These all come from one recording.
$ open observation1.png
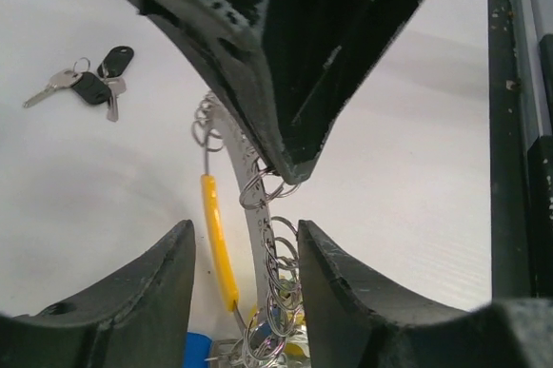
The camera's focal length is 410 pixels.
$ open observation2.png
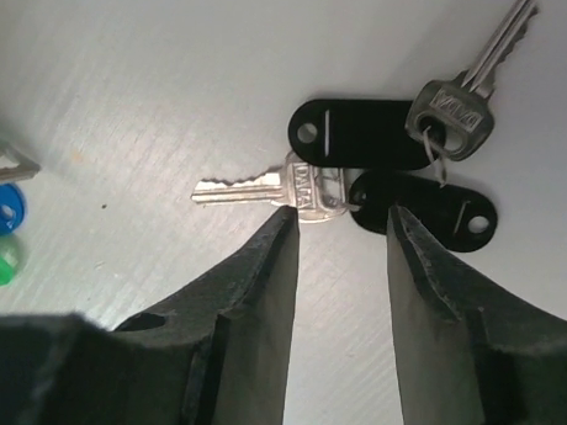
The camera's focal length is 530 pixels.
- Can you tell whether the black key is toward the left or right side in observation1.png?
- left
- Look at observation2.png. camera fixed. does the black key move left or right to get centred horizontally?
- left
